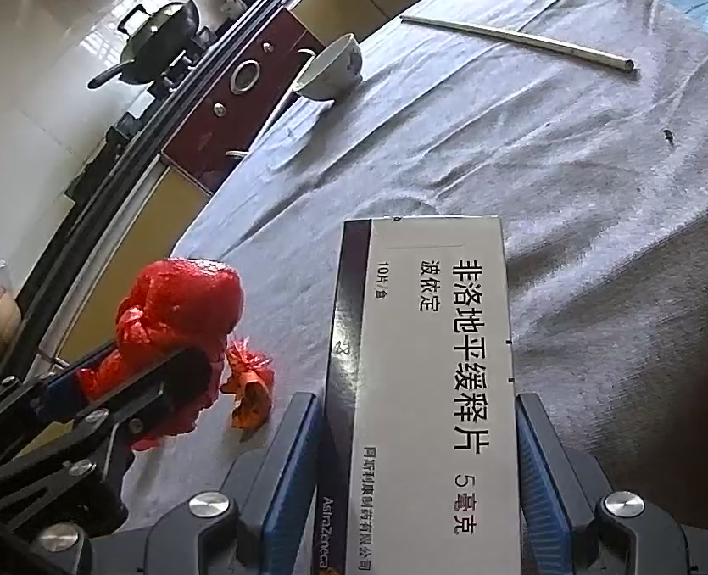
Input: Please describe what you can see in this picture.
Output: A gripper holds a white and dark medicine box with Chinese text over a cloth-covered table, with a red plastic-wrapped bundle, a bowl and a pale stick nearby, and a stove with a pan in the background.
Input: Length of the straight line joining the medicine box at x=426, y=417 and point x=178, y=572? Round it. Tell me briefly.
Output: Around 7 centimeters, point to point.
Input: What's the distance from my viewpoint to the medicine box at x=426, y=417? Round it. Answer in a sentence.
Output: It's roughly 11 centimeters from the lens.
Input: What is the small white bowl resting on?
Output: The bowl is resting on the table covered with a greyish cloth.
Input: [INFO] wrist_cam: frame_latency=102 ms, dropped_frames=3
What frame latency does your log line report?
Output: The log line reports a frame latency of 102 ms.
